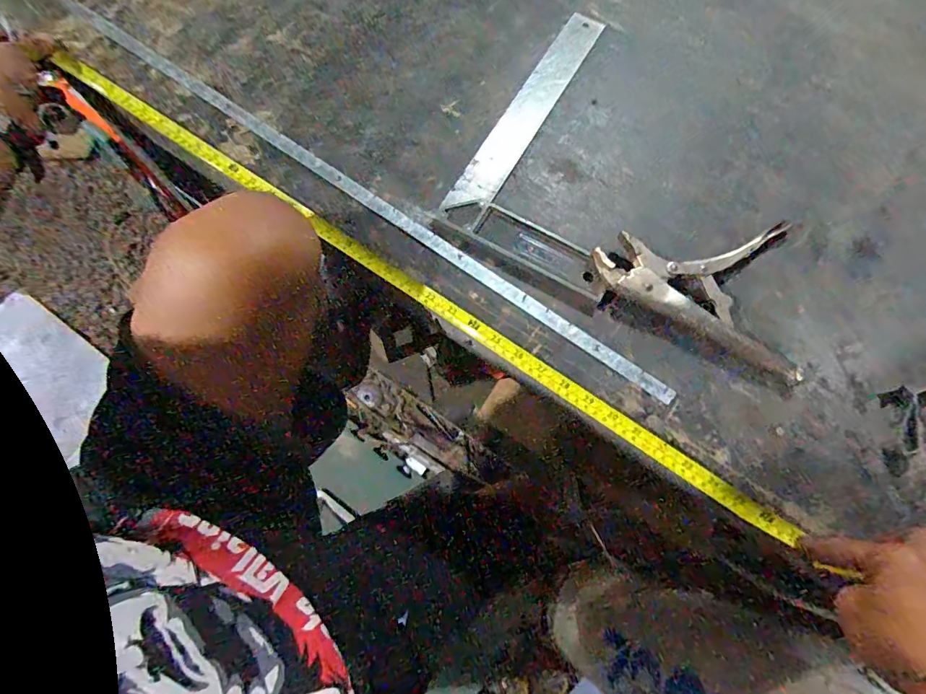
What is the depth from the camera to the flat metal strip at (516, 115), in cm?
51.7
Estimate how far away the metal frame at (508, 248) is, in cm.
45.8
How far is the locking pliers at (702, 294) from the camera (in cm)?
45.0
